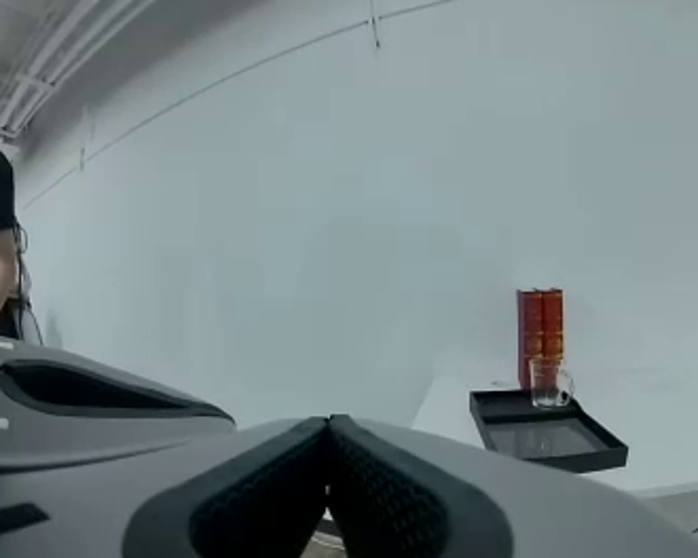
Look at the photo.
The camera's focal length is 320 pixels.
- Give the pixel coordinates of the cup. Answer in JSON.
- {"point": [550, 387]}
